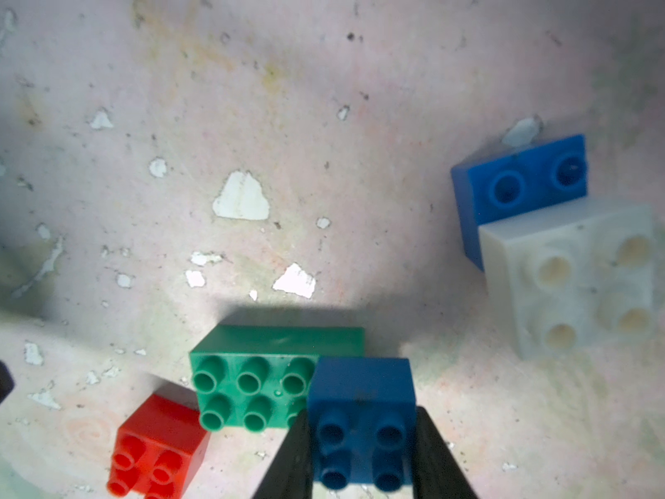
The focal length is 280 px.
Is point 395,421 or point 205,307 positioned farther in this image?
point 205,307

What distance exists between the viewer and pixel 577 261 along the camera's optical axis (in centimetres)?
6.0

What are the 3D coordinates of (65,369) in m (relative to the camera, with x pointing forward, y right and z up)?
(0.142, -0.125, -0.053)

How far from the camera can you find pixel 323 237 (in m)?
0.109

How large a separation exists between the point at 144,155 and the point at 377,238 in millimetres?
91

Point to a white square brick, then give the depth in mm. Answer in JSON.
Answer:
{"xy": [570, 277], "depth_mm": 60}

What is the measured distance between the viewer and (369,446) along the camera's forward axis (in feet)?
0.269

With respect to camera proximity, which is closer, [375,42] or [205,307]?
[375,42]

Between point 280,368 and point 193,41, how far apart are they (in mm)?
109

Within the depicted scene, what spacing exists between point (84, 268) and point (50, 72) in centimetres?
6.8

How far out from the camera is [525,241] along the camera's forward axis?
6.1 cm

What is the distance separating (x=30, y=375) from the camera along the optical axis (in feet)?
0.475

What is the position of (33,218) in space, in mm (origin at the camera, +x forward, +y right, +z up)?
(123, -119, 11)

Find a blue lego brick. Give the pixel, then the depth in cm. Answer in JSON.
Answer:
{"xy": [361, 421], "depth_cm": 8.1}

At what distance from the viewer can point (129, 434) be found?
4.85 inches

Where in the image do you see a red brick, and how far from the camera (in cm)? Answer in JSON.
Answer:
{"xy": [156, 449], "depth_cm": 12.2}

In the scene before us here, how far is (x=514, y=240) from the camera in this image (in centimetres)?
6.2

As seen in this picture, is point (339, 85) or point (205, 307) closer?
point (339, 85)

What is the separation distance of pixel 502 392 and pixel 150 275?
0.157 metres

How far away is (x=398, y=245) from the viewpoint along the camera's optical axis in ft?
0.346

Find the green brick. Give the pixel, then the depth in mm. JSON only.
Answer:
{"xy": [255, 380], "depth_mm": 107}
